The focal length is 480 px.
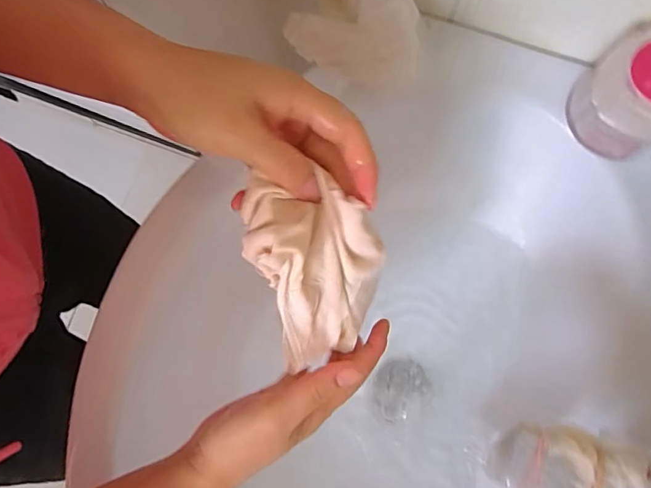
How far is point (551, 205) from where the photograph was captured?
0.44m

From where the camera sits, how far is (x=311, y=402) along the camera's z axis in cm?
29.3

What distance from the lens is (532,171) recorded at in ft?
1.43

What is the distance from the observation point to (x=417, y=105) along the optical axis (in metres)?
0.45

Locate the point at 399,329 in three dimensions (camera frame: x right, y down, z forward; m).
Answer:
(0.079, 0.090, 0.509)

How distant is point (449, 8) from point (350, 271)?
0.845 feet

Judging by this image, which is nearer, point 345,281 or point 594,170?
point 345,281

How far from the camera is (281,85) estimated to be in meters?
0.24

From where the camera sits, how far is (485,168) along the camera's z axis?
45.7 centimetres

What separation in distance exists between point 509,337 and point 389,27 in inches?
12.46

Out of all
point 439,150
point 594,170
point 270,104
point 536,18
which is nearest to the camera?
point 270,104

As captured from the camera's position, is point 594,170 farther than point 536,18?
Yes

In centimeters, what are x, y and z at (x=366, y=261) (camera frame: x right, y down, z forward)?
(2.4, 1.0, 27.3)

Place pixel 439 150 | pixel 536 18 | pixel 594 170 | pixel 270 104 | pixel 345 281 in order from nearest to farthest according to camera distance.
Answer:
1. pixel 270 104
2. pixel 345 281
3. pixel 536 18
4. pixel 594 170
5. pixel 439 150

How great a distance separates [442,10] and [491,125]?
0.363ft

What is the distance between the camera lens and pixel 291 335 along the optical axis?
275 millimetres

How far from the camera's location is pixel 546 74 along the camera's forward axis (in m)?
0.40

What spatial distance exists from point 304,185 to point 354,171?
0.03 metres

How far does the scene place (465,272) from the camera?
496 millimetres

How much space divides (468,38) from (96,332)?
39.9 cm

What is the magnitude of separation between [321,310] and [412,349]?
0.844 feet

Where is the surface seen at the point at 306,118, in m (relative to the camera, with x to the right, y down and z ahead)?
(-0.010, -0.067, 0.254)
